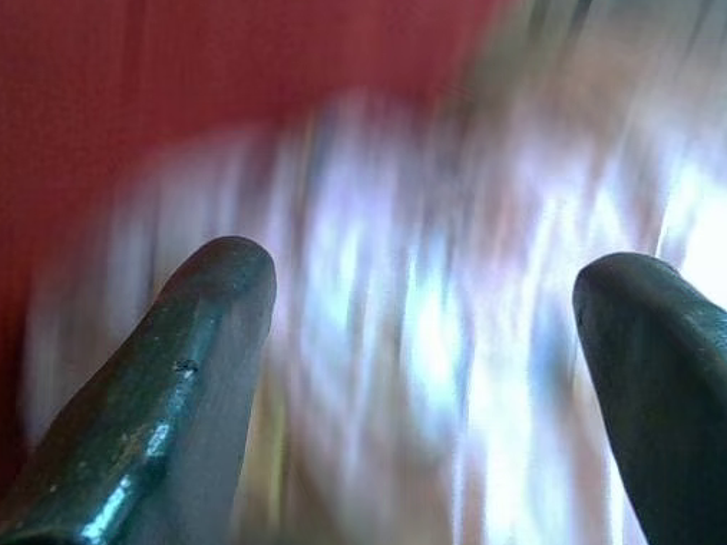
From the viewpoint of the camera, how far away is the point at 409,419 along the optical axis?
412 millimetres

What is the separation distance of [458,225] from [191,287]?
538 millimetres

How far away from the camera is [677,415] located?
0.230 ft

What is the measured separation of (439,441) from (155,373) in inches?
14.69

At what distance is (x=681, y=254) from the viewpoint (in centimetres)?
56.4

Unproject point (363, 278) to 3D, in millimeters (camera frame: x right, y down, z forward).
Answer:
(0, 5, 438)

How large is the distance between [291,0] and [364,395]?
1.054 ft

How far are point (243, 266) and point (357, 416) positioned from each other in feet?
1.070

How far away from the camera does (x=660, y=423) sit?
0.074 meters

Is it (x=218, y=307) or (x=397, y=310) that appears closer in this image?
(x=218, y=307)

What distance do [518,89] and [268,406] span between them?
672 millimetres

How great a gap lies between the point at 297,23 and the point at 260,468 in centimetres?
36.2

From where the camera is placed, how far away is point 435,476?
0.411m

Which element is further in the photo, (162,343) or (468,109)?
(468,109)

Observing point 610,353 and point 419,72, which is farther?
point 419,72

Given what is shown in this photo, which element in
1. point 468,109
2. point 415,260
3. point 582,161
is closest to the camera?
point 415,260

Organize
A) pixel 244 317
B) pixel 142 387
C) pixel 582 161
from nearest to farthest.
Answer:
pixel 142 387, pixel 244 317, pixel 582 161

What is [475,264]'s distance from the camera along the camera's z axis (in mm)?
517

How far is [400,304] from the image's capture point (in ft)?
1.434

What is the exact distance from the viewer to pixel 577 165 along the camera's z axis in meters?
0.717

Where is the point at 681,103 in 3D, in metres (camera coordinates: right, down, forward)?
(0.497, -0.263, 0.865)

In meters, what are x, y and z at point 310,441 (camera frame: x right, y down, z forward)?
(-0.035, 0.114, 0.396)

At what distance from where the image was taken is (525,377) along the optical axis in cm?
46.1
